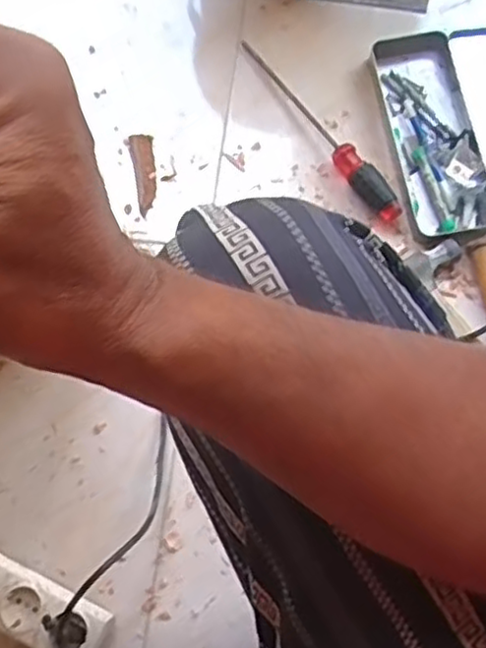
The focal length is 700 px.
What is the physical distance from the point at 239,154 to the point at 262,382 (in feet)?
2.150

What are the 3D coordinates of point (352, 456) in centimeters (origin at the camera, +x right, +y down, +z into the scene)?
(3.9, 4.7, 25.1)

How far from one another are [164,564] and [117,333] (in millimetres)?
580

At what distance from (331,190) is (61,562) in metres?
0.517

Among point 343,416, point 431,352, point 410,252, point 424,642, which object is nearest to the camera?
point 343,416

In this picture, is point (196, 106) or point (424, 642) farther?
point (196, 106)

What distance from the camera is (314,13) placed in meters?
0.853

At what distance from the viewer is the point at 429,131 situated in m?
0.842

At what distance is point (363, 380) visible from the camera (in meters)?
0.248

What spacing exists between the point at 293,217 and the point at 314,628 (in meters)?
0.208

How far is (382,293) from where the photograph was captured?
353 millimetres

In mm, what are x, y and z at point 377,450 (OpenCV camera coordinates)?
(48, 45, 250)

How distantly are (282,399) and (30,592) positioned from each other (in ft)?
1.858

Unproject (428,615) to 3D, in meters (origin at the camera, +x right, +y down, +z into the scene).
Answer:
(0.086, 0.135, 0.333)

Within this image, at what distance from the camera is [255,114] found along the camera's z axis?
0.867 metres

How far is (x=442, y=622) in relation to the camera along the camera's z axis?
0.332m

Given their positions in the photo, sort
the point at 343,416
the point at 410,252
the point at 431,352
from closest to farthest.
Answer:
1. the point at 343,416
2. the point at 431,352
3. the point at 410,252

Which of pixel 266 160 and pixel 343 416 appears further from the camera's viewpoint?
pixel 266 160

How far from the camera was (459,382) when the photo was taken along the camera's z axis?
26.8 centimetres

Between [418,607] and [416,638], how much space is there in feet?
0.052

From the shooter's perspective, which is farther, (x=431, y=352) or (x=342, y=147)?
(x=342, y=147)

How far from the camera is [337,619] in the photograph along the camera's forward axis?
0.351m

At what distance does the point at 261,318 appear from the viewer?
23.8cm
